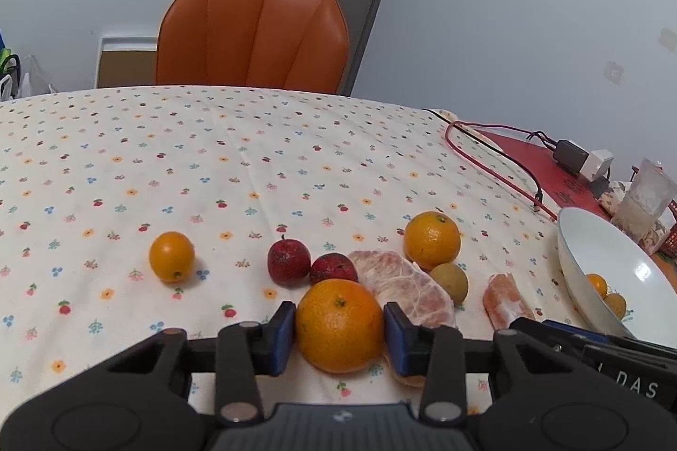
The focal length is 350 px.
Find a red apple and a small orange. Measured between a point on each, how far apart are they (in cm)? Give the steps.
Red apple: at (334, 264), depth ≈ 18.6 cm
Small orange: at (339, 316), depth ≈ 13.7 cm
Difference in the image plane ≈ 1.6 cm
Depth difference = 18.6 − 13.7 = 4.9 cm
Straight-line distance = √(difference in the image plane² + depth difference²) = √(1.6² + 4.9²) = 5.2 cm
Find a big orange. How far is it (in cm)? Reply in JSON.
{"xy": [430, 236], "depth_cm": 22.0}
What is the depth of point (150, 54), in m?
1.288
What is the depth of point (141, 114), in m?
0.299
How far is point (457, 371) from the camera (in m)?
0.076
